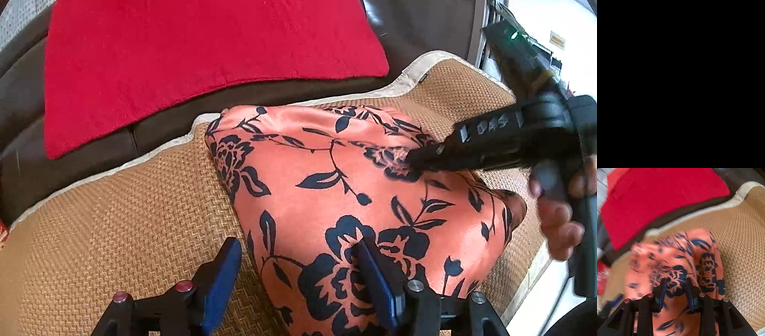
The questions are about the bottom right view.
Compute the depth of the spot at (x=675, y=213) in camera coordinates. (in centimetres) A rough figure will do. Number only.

37

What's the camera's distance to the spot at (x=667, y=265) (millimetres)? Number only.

121

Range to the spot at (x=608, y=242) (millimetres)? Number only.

477

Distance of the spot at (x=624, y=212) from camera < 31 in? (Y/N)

Y.

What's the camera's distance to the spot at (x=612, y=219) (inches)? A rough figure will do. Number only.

15

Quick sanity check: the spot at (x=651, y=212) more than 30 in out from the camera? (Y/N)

N.

